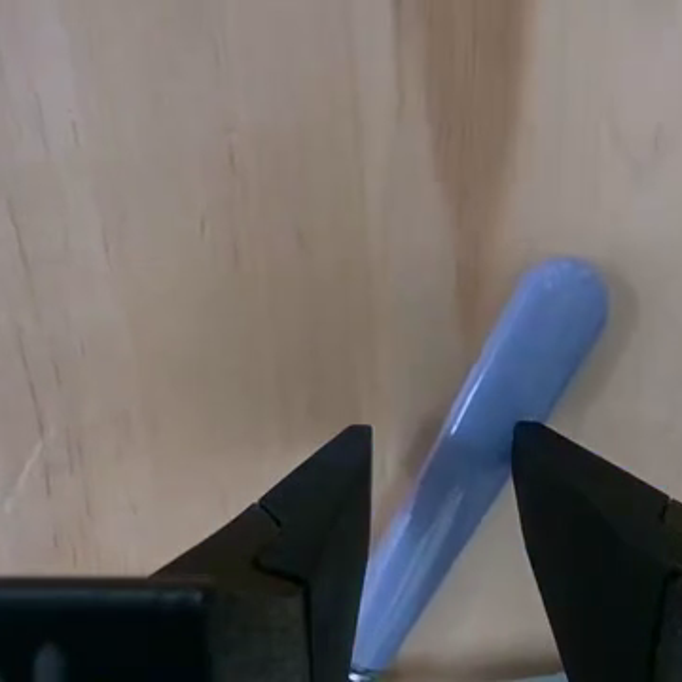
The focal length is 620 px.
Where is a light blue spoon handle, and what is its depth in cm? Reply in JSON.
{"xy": [556, 311], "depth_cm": 11.2}
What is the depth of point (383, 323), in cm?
11.3
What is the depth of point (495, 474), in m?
0.12
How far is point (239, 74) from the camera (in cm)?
9.9
